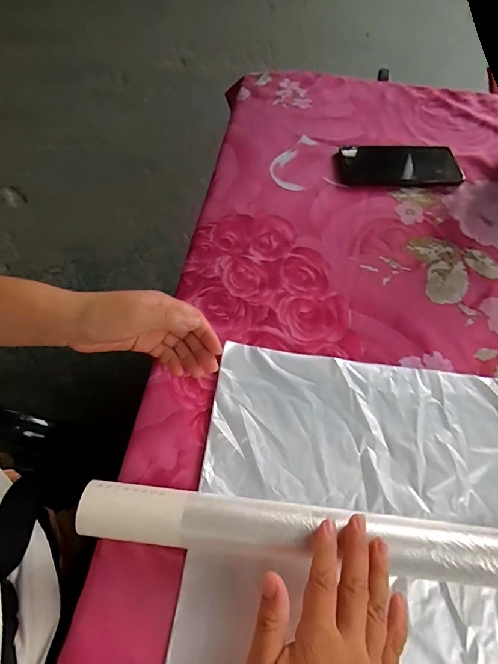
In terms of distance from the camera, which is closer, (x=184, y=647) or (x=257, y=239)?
(x=184, y=647)

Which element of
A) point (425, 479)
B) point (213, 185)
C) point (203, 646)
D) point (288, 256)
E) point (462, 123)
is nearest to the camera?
point (203, 646)

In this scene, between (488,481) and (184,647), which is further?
(488,481)

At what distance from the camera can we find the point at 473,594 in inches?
11.31

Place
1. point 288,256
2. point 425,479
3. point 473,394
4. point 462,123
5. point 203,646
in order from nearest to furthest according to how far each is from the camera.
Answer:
point 203,646
point 425,479
point 473,394
point 288,256
point 462,123

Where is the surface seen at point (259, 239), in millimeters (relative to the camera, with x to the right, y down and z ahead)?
(13, -114, 460)

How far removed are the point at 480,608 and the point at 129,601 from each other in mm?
266

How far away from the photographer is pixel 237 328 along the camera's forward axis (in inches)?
15.77

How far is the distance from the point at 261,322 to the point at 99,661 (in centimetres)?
30.6

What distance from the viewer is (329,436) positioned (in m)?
0.343

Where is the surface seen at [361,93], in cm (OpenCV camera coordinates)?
(18.0, -38.2, 59.9)

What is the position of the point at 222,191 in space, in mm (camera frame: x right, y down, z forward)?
(-35, -187, 498)

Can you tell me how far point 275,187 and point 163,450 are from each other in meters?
0.361

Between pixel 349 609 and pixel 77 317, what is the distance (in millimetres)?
267

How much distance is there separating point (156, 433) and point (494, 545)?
0.286 meters

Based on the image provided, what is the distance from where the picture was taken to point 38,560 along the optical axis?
0.317 meters

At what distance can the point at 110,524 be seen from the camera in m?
0.281

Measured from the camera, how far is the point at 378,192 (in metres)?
0.496

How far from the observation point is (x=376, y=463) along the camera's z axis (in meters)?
0.331

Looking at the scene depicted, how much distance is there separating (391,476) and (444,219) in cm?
33.0

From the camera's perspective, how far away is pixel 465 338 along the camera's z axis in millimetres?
397

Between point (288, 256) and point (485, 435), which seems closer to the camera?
point (485, 435)

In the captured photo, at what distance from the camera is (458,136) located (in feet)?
1.820
